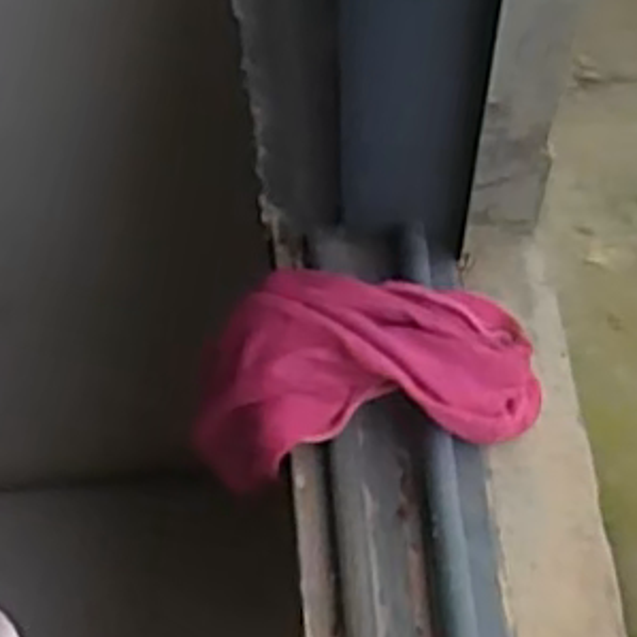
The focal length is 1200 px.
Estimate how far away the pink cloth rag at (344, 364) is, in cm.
52.0
